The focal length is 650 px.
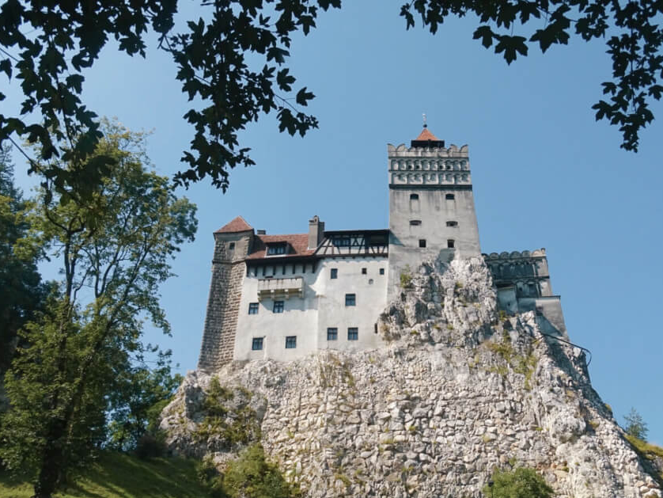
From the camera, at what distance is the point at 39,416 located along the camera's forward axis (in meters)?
20.9

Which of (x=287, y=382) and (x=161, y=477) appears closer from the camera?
(x=161, y=477)

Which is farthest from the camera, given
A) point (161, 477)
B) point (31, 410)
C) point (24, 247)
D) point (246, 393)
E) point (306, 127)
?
point (246, 393)

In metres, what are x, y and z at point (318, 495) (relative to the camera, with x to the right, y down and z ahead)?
(-0.64, 12.39, 33.01)

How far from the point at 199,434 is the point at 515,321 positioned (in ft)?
67.9

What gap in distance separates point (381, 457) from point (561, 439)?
9624 mm

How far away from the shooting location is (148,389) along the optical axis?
4252cm

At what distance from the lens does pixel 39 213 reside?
1057 inches

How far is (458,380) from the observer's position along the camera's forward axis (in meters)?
38.4

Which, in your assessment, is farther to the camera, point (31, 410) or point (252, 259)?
point (252, 259)

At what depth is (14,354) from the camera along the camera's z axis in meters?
36.1

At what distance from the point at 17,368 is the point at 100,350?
2650 millimetres

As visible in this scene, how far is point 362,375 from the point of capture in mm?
39701

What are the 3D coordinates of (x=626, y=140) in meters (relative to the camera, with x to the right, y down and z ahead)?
(3.75, -1.38, 8.22)

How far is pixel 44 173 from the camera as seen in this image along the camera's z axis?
7.06 m

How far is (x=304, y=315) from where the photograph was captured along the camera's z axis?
4353cm

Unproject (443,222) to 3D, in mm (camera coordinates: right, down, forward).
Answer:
(8175, -1959, 47477)

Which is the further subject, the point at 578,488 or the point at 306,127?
the point at 578,488

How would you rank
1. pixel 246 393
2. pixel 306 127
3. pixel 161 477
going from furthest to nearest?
pixel 246 393, pixel 161 477, pixel 306 127

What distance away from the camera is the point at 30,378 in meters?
21.8

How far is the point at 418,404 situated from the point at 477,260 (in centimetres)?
1254

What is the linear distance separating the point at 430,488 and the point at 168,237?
1794cm

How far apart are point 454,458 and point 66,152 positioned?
31212 millimetres
